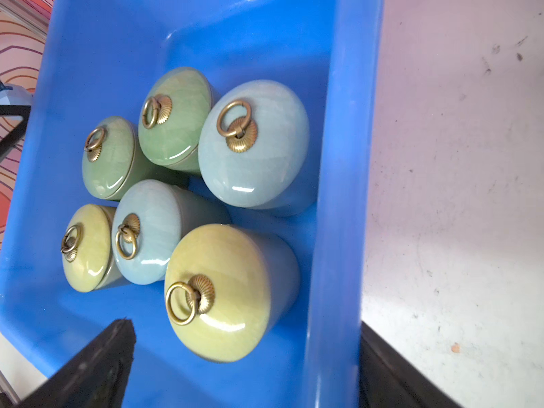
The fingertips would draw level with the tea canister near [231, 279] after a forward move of 4 centimetres.
